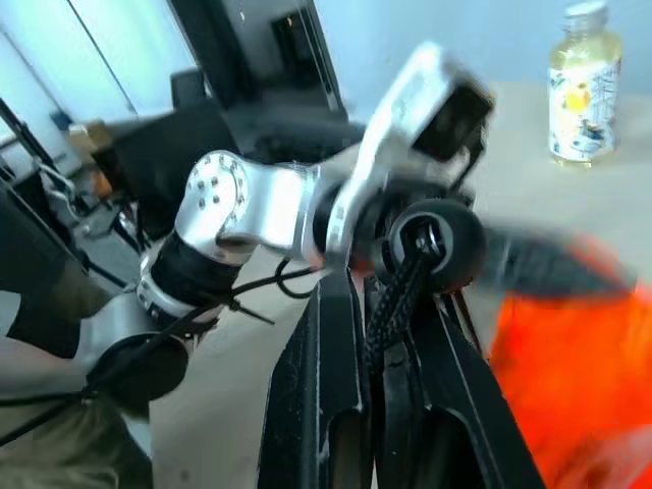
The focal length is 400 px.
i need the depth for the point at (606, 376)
0.250 metres
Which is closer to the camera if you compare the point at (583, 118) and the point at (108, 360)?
The point at (108, 360)
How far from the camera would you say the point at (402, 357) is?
0.067 metres
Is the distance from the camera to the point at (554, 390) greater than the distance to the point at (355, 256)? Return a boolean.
True
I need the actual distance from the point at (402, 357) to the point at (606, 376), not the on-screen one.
0.256 metres
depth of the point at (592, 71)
0.414 metres
